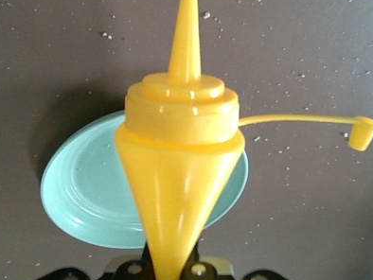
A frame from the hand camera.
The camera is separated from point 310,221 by 20.5in.
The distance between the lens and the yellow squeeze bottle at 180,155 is 4.4in.
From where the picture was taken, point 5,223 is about 15.5in away.
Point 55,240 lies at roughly 17.0in from the camera.
